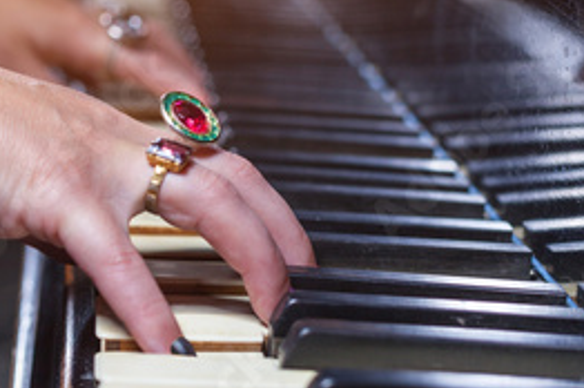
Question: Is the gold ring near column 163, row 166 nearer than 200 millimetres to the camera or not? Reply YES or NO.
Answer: NO

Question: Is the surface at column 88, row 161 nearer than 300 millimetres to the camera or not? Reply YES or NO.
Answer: NO

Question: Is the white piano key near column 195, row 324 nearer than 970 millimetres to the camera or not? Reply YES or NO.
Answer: YES

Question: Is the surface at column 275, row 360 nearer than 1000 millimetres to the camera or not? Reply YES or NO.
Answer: YES

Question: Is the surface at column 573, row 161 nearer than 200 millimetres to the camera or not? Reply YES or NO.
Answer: NO

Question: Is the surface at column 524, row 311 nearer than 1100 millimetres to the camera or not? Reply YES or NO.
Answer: YES

